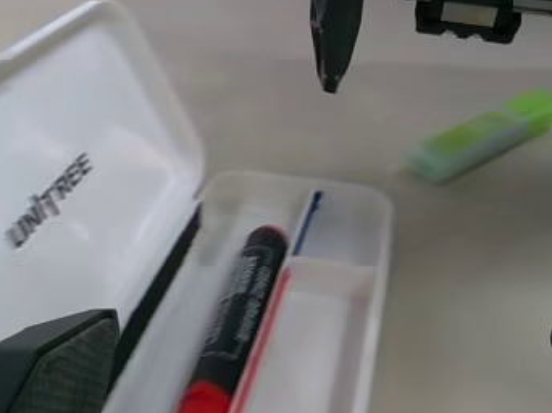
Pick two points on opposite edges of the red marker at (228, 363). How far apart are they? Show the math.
True size: about 1.8 cm
Opposite edges: (200, 353), (245, 370)
Apparent size = sqrt((245 - 200)^2 + (370 - 353)^2) = 48 px
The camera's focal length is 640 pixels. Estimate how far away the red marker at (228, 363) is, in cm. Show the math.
Distance = focal length * true size / apparent size = 640 * 1.8 / 48 = 24.0 cm
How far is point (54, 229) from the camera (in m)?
0.22
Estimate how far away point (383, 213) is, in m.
0.30
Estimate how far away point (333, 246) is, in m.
0.29
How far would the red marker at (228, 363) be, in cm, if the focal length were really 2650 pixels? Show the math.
Distance = focal length * true size / apparent size = 2650 * 1.8 / 48 = 99.4 cm
